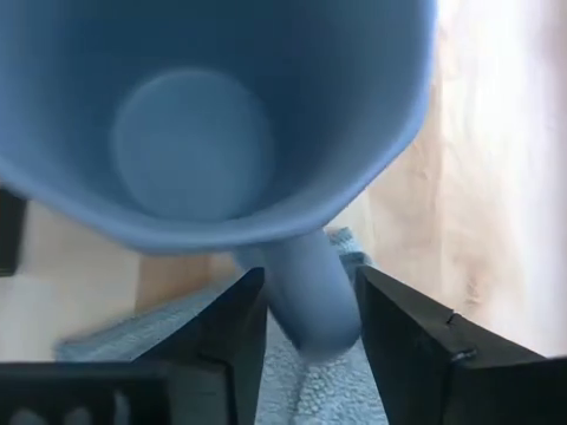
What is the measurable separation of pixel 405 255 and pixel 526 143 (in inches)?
3.55

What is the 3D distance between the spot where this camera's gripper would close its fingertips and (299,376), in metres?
0.057

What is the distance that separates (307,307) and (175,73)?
11.4cm

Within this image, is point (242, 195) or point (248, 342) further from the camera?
point (242, 195)

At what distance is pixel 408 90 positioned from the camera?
0.078 meters

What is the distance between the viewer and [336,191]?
0.071m

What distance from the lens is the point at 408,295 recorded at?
8.5 cm

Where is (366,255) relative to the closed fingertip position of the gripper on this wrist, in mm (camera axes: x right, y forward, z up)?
(26, 47, 1)

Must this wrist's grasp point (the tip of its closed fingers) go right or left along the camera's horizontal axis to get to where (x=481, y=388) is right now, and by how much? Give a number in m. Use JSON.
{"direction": "right", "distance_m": 0.019}

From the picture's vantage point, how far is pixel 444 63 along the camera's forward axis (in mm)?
194

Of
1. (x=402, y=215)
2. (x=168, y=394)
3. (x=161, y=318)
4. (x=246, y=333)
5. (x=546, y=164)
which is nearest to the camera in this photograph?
(x=168, y=394)

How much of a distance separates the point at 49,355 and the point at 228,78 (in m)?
0.130

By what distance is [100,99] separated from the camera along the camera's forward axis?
0.456 ft

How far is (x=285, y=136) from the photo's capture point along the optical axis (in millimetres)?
158

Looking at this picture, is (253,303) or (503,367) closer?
(503,367)

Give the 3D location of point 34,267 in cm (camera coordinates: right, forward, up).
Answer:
(-9.4, 14.1, -2.1)

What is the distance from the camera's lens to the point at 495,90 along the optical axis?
0.649 ft

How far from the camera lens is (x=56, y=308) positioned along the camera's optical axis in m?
0.141

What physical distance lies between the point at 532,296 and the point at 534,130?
0.085 metres

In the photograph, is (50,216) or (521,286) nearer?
(50,216)

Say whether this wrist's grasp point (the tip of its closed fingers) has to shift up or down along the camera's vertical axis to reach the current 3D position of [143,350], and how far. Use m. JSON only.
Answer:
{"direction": "down", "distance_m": 0.032}

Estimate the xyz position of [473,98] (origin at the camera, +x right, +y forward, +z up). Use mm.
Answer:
(95, 194, 57)

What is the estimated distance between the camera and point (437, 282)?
17.7cm

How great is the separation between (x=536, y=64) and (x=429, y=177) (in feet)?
0.305

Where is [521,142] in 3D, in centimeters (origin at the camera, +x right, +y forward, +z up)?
(12.1, 19.7, 3.6)

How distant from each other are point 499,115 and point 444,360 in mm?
175

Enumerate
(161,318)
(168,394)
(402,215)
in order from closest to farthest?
1. (168,394)
2. (161,318)
3. (402,215)
